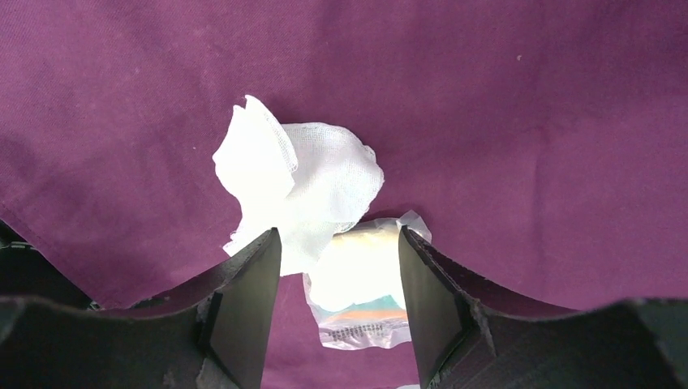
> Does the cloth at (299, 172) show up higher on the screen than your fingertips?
Yes.
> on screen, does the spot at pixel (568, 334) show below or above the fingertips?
Below.
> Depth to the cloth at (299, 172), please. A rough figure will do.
16 centimeters.
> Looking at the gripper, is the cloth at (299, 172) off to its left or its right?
Left.
